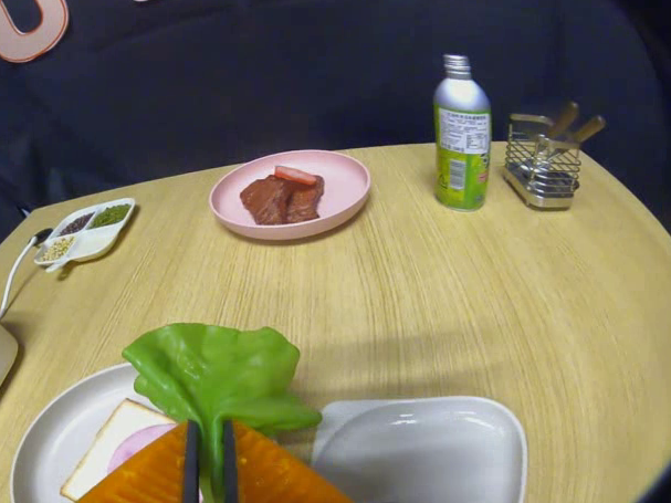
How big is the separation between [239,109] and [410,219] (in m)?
0.432

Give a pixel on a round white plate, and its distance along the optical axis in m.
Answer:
[58, 435], 0.175 m

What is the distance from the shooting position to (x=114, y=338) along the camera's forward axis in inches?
11.55

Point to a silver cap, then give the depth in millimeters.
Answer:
[458,67], 302 millimeters

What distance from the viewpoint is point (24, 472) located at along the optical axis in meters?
0.134

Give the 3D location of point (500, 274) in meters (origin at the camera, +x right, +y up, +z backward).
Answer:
(0.161, -0.021, -0.323)

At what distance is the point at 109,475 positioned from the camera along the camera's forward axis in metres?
0.073

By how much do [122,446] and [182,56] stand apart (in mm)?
695

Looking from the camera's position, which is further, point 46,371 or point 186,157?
point 186,157

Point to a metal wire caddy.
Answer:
(542,163)

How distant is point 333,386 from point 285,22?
2.025 ft

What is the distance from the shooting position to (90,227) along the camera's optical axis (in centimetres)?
46.5

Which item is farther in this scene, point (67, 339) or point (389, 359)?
point (67, 339)

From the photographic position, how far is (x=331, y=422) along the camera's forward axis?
0.683 ft

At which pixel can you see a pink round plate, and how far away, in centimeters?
[339, 187], 46.9 centimeters

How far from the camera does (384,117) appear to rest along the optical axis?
629mm

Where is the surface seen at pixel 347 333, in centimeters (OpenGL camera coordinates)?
(1.2, -7.4, -28.7)

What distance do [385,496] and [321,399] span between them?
9.4 cm

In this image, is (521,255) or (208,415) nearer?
(208,415)

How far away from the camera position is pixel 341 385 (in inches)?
9.69

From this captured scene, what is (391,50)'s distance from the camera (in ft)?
1.772
